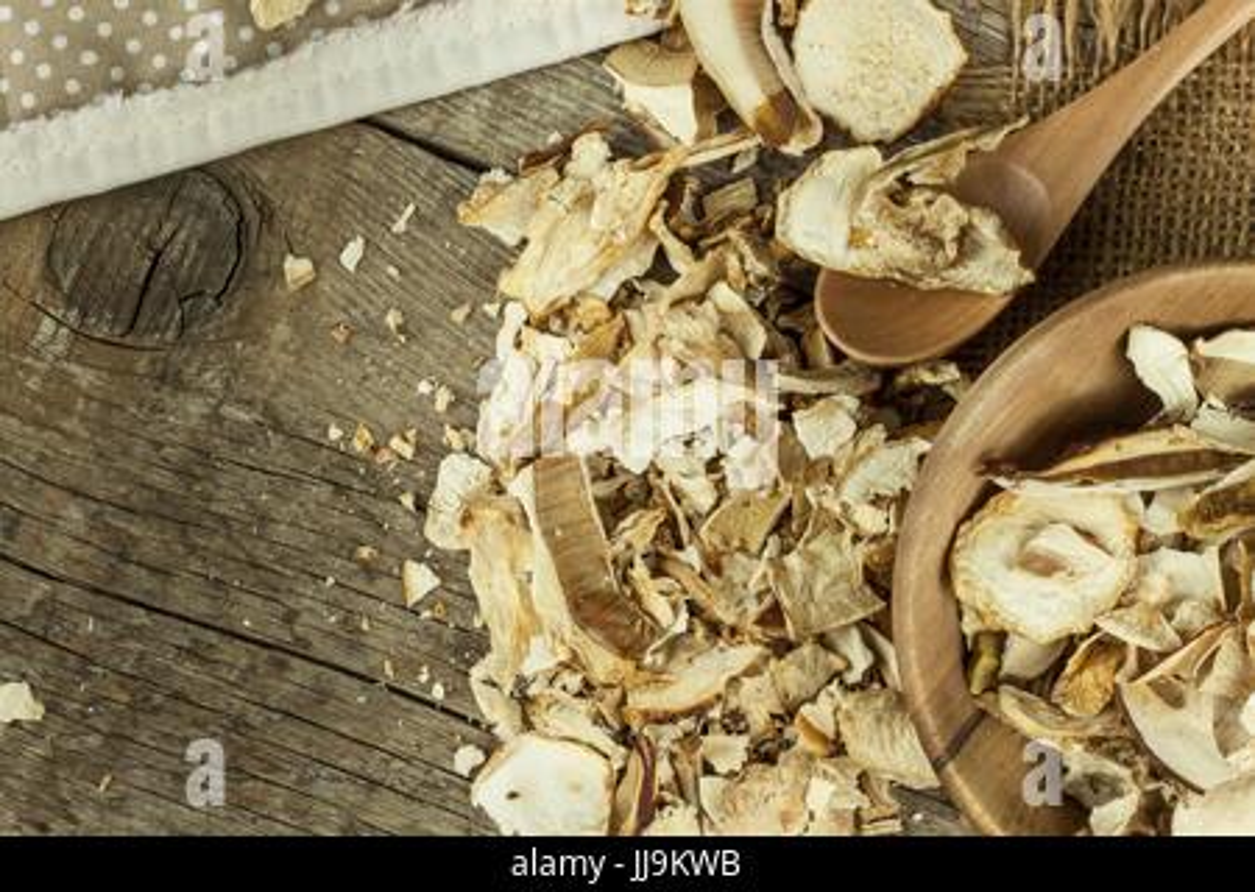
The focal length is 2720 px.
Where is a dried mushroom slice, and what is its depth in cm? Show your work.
Location: (902, 218)
Edge pixels: (782, 196), (1019, 249)
Size in pixels = √((1019 − 782)² + (249 − 196)²) = 243 px
Real size ≈ 6.0 cm
Distance from the camera = focal length × real size / size in pixels = 2720 × 6.0 / 243 = 67.2 cm
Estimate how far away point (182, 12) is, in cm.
70.1
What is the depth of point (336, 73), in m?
0.708
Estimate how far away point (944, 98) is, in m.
0.701
